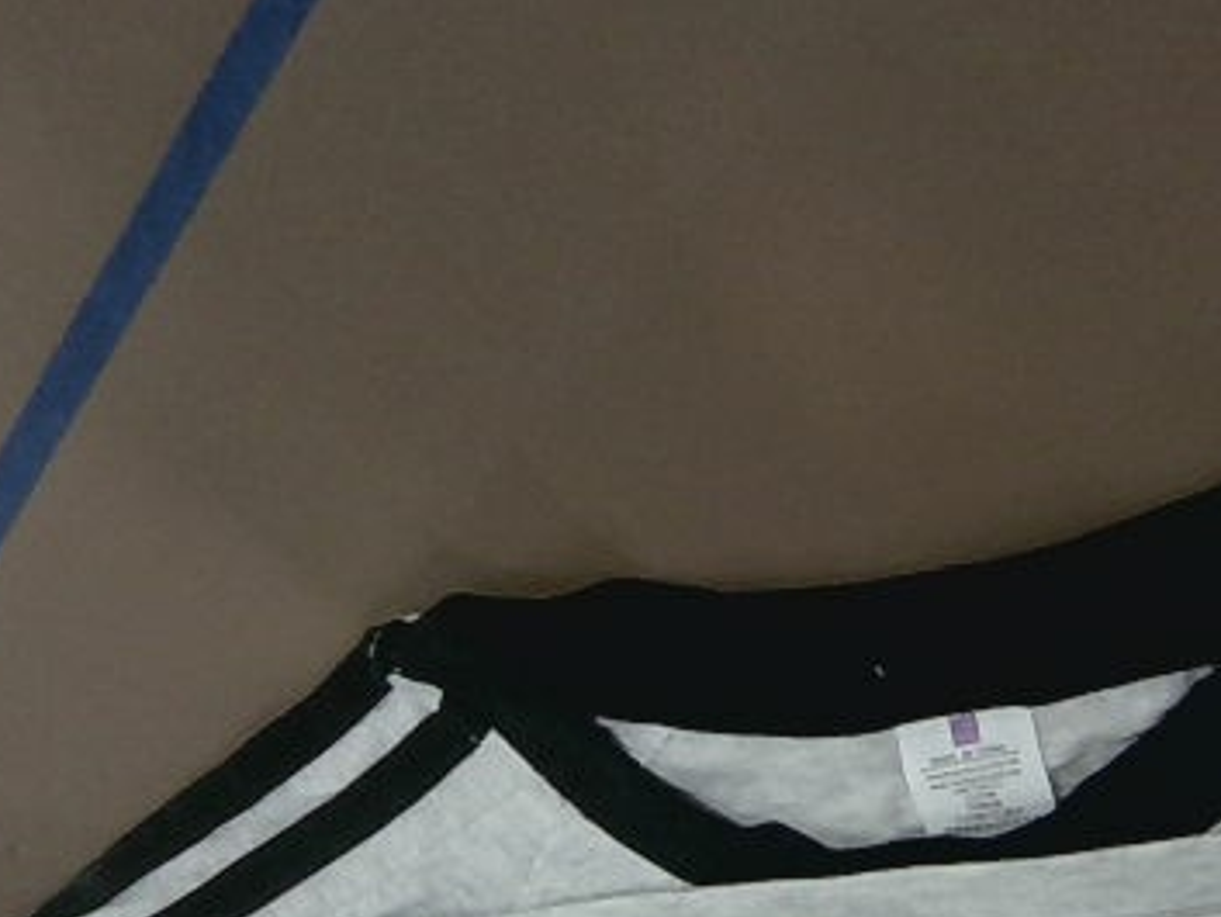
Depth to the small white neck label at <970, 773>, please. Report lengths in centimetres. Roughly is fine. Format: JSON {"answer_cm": 29}
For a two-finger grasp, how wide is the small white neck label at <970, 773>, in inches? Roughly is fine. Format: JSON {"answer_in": 1}
